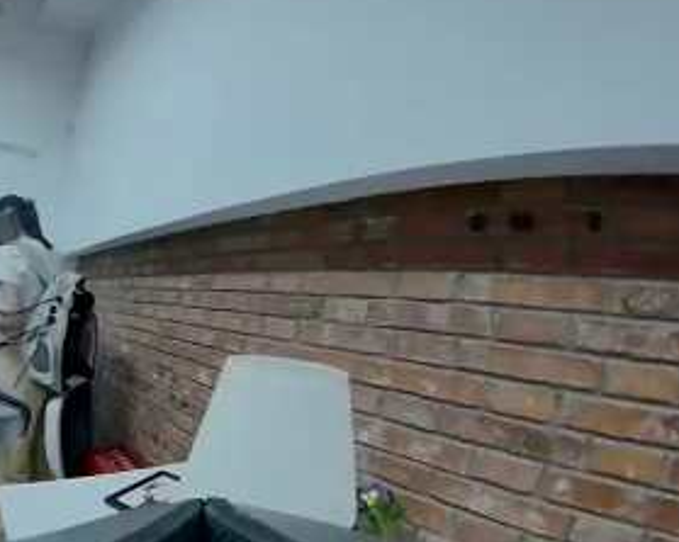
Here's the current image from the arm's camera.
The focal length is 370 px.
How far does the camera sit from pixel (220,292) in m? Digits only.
1.055
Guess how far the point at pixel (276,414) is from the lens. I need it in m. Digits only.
0.363
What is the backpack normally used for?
It is normally used for carrying belongings on a person's back.
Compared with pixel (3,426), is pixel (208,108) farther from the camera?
Yes.
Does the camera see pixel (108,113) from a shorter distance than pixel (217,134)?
No.
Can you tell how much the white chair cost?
No, I can't tell the white chair's price from what I see.
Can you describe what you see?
I see a white chair by a brick wall with a white surface above it, a white tabletop, a small plant with flowers, and a person wearing a backpack on the left.
